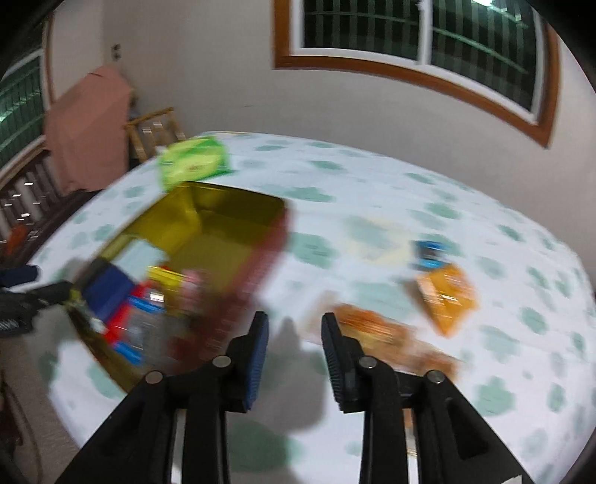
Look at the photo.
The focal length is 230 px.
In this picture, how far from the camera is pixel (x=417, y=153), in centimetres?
93.9
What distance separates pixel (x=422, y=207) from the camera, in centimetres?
33.4
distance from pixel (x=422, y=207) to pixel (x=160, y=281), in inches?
15.3
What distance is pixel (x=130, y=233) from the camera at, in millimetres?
229
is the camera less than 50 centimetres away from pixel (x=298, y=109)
No.
